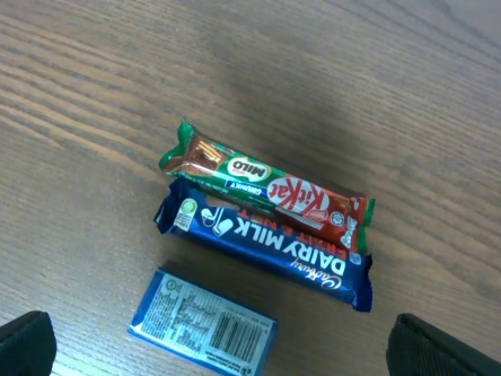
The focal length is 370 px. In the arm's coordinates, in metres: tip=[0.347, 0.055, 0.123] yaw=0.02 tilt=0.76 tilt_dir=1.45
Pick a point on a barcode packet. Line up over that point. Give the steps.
Barcode packet: at (211, 331)
Where the gripper would land: (188, 322)
Offset right in the image ≈ 0.013 m
Offset up in the image ≈ -0.004 m
Image right, in the arm's axes = (cos(yaw), sin(yaw)) = (cos(0.02), sin(0.02)) = (1.000, 0.020)
Image up, in the arm's axes = (-sin(yaw), cos(yaw)) = (-0.020, 1.000)
Move = offset right * image right + offset up * image up = 0.013 * (1.000, 0.020) + (-0.004) * (-0.020, 1.000) = (0.013, -0.004) m
Target = tip + move = (0.347, 0.055) + (0.013, -0.004) = (0.360, 0.051) m
Distance to move = sqrt(0.013^2 + (-0.004)^2) = 0.014 m
Lined up already (within 0.02 m)? 0.014 < 0.02, so yes
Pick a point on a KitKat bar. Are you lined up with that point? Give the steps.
KitKat bar: at (332, 215)
Where the gripper would land: (188, 322)
Offset right in the image ≈ 0.088 m
Offset up in the image ≈ 0.065 m
Image right, in the arm's axes = (cos(yaw), sin(yaw)) = (cos(0.02), sin(0.02)) = (1.000, 0.020)
Image up, in the arm's axes = (-sin(yaw), cos(yaw)) = (-0.020, 1.000)
Move = offset right * image right + offset up * image up = 0.088 * (1.000, 0.020) + 0.065 * (-0.020, 1.000) = (0.087, 0.067) m
Target = tip + move = (0.347, 0.055) + (0.087, 0.067) = (0.434, 0.122) m
Distance to move = sqrt(0.087^2 + 0.067^2) = 0.110 m
Lined up (within 0.02 m)? 0.110 >= 0.02, so no
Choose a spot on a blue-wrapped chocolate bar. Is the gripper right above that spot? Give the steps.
Blue-wrapped chocolate bar: at (194, 216)
Where the gripper would land: (188, 322)
Offset right in the image ≈ 0.002 m
Offset up in the image ≈ 0.062 m
Image right, in the arm's axes = (cos(yaw), sin(yaw)) = (cos(0.02), sin(0.02)) = (1.000, 0.020)
Image up, in the arm's axes = (-sin(yaw), cos(yaw)) = (-0.020, 1.000)
Move = offset right * image right + offset up * image up = 0.002 * (1.000, 0.020) + 0.062 * (-0.020, 1.000) = (0.001, 0.062) m
Target = tip + move = (0.347, 0.055) + (0.001, 0.062) = (0.348, 0.117) m
Distance to move = sqrt(0.001^2 + 0.062^2) = 0.062 m
Lined up (within 0.02 m)? 0.062 >= 0.02, so no
